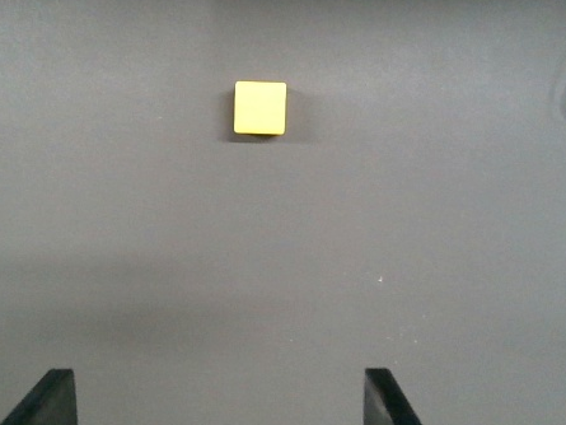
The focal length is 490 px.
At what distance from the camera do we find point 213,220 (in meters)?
0.552

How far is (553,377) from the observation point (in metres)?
0.601

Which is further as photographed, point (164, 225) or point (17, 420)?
point (164, 225)

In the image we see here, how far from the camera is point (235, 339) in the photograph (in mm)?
577

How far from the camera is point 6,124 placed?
0.522 metres

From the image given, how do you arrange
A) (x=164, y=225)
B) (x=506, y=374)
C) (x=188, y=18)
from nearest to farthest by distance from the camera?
(x=188, y=18) → (x=164, y=225) → (x=506, y=374)

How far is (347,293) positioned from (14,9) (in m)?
0.482

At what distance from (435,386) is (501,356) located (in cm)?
8.3

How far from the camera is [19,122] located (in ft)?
1.716

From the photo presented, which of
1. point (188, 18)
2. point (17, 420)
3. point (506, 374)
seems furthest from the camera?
point (506, 374)

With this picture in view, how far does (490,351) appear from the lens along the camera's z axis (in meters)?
0.593

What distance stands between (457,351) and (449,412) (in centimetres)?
7.8

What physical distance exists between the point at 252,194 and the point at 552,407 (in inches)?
17.25

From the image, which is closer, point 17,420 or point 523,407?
point 17,420

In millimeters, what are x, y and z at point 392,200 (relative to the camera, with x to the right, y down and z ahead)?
(120, -13, 558)

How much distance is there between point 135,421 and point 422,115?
1.615 feet

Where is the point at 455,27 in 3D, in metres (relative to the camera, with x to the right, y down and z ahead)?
(0.180, -0.194, 0.529)

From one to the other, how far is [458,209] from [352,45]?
21.4cm

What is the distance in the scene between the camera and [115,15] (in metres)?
0.510

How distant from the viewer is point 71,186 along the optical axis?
538mm

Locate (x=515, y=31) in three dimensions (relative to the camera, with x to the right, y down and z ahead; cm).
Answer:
(24.2, -19.0, 53.2)

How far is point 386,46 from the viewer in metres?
0.529
